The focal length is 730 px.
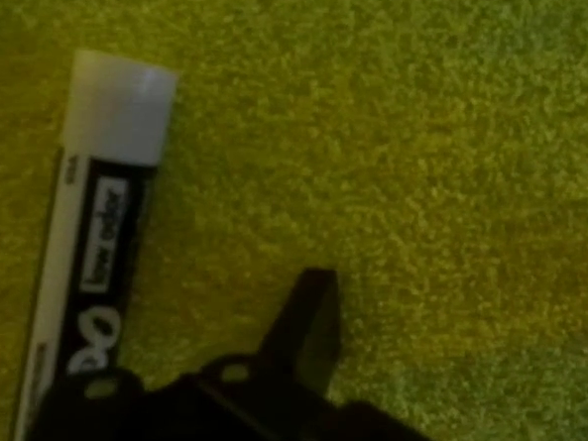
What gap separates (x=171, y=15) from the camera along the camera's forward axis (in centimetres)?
14.7

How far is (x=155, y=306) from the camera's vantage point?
159 mm

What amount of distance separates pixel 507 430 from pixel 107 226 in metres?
0.094

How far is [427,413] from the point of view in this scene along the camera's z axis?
0.159 m

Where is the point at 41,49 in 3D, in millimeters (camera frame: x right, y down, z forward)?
(-49, -34, 150)

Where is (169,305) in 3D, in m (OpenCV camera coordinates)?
(-0.026, 0.018, 0.158)

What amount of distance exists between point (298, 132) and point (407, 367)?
0.181 ft

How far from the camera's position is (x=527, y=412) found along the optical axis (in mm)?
157

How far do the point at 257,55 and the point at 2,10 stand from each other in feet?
0.164

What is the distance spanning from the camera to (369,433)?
0.092 meters

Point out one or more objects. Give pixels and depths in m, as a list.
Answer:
- towel [425,74]: 0.145 m
- marker [98,242]: 0.141 m

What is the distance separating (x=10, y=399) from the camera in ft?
0.542

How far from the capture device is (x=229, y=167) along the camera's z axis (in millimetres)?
152

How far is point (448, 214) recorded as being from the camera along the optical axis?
0.150 m

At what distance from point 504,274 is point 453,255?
0.012 m
